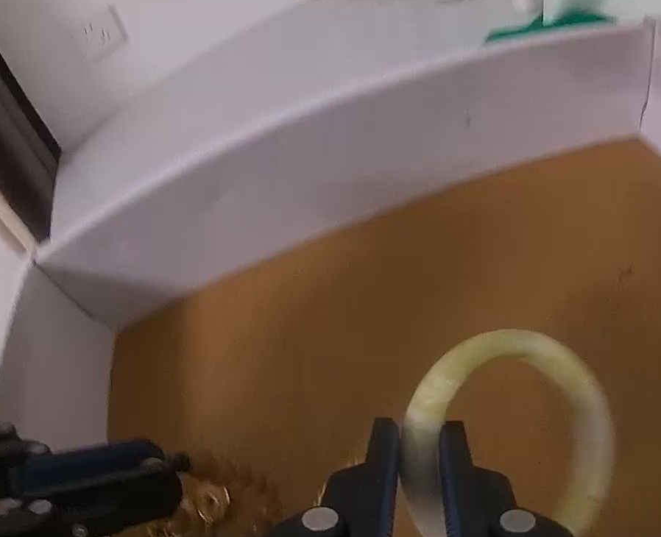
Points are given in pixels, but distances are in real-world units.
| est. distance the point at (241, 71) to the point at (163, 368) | 50.9 cm |
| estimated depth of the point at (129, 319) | 31.6 cm |
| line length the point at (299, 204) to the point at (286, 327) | 7.4 cm |
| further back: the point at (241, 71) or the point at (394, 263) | the point at (241, 71) |
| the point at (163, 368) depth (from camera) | 27.9 cm |
